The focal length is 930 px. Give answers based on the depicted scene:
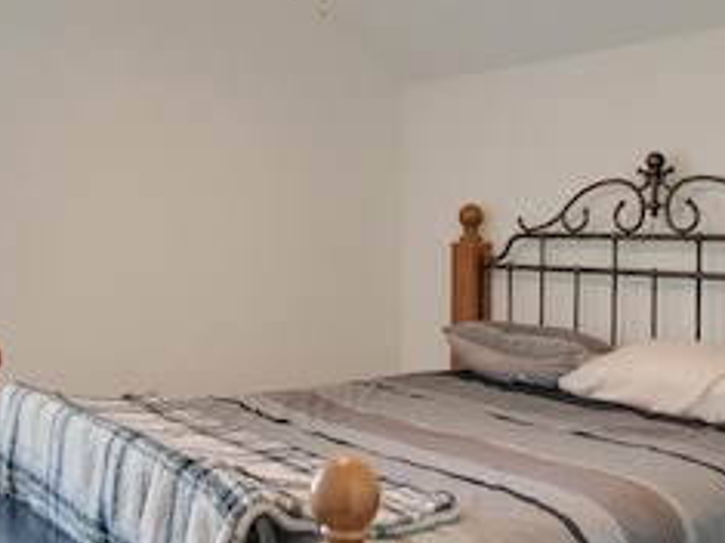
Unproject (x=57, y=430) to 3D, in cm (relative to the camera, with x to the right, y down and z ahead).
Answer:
(-77, 40, 225)

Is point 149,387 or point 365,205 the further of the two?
point 365,205

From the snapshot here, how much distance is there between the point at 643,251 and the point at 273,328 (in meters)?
1.57

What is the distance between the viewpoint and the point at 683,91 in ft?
12.1

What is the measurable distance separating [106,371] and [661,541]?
7.35ft

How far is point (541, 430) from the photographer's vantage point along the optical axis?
292 centimetres

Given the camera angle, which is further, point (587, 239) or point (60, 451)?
point (587, 239)

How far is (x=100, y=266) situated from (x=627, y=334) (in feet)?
6.89

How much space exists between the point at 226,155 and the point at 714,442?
221 centimetres

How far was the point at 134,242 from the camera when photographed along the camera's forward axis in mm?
3729

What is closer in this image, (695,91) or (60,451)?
(60,451)

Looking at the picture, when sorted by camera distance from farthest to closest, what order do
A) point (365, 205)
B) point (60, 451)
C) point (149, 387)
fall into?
point (365, 205), point (149, 387), point (60, 451)

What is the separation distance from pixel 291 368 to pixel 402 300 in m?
0.74

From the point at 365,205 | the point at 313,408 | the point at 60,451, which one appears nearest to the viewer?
the point at 60,451

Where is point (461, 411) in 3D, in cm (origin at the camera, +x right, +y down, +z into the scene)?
(30, 46, 317)

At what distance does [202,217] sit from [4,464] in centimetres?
167

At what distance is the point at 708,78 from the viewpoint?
3.62 m

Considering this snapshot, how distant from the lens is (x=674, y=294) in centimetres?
375

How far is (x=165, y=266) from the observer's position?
12.6 ft

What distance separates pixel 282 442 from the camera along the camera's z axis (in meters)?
2.53

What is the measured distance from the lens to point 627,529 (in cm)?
214

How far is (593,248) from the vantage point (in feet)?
13.0

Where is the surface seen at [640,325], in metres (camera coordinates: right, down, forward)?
(1.04, 0.20, 3.85)
